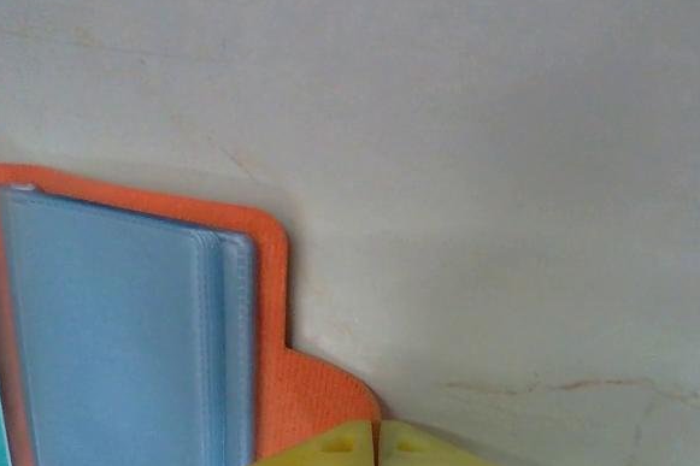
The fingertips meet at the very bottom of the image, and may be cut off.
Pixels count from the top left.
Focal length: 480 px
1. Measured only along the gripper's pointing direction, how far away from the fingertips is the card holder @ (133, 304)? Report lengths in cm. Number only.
2.1
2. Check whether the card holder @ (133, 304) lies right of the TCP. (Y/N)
N
